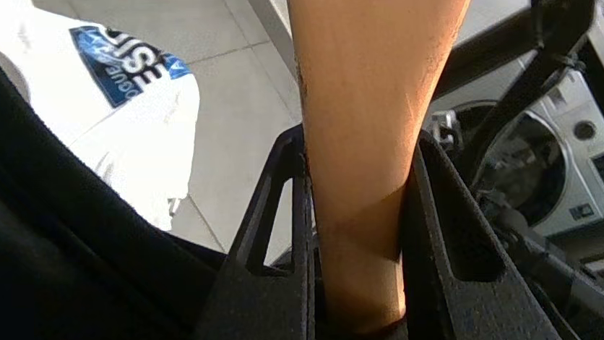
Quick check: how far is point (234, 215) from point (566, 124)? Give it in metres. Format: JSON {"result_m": 1.032}
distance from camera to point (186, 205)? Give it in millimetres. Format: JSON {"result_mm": 1196}
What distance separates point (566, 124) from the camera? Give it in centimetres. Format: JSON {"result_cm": 139.2}
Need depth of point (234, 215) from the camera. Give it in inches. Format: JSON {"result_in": 51.6}
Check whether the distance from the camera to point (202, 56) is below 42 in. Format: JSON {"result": false}
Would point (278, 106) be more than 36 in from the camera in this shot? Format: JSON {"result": true}
